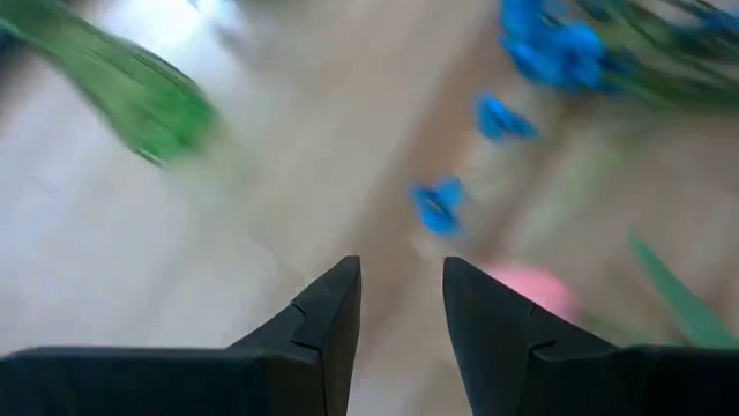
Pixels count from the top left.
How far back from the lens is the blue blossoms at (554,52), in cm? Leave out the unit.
20.3
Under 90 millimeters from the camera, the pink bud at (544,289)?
no
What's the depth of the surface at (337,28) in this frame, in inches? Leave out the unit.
10.4
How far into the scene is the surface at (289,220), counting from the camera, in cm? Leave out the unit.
23.1
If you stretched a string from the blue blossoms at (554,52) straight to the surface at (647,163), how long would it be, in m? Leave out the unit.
0.081
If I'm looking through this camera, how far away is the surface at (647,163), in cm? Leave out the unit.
20.7
